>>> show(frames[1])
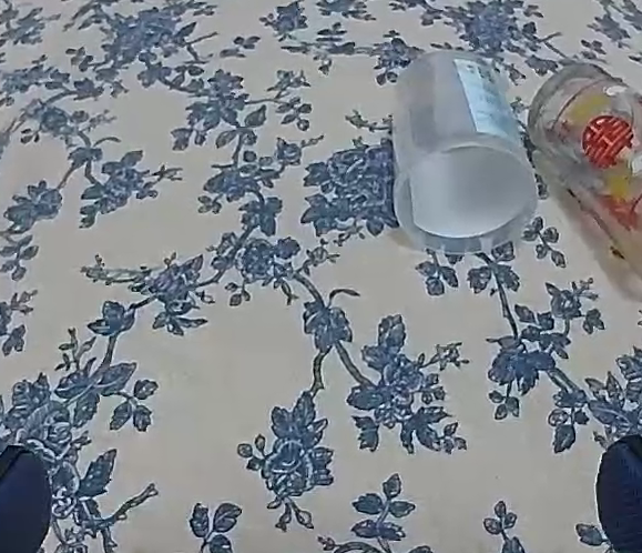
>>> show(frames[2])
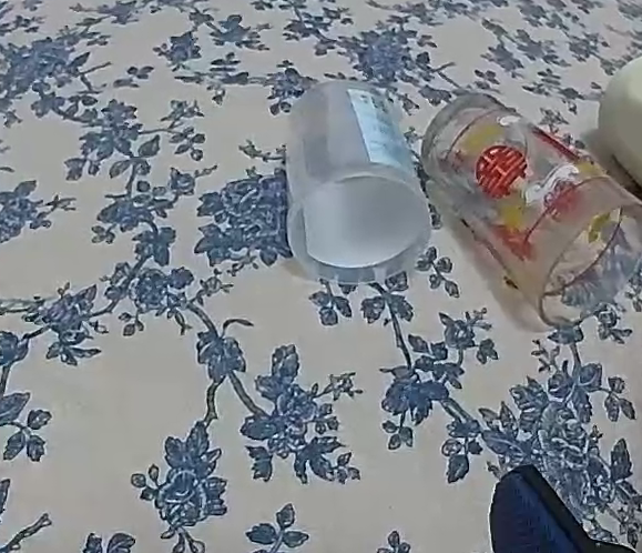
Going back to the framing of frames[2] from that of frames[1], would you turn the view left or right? right
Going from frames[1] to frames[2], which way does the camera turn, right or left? right
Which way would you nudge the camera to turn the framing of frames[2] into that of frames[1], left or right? left
